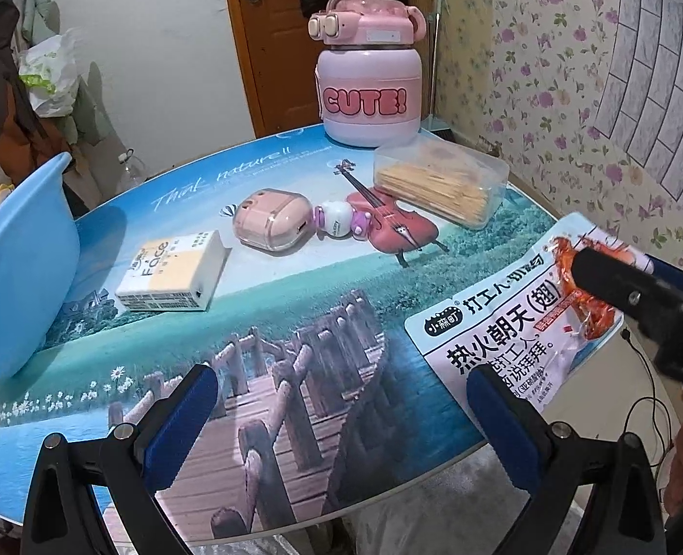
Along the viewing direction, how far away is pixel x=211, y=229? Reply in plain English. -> Seen from the camera, pixel x=211, y=229 lies at a depth of 21.0 cm.
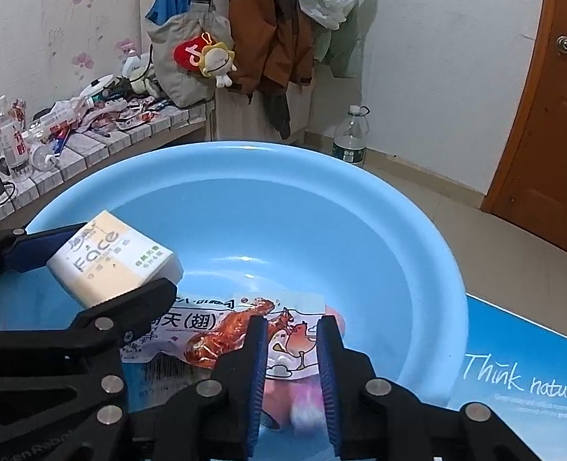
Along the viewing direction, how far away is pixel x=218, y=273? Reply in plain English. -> Seen from the camera, pixel x=218, y=273 lies at a depth of 27.2 cm.
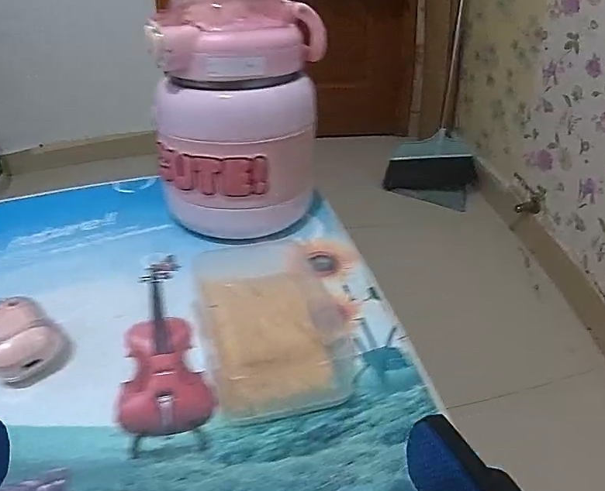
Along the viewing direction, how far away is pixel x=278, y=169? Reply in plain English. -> Seen from the camera, pixel x=278, y=169 lies at a depth of 28.2 cm.
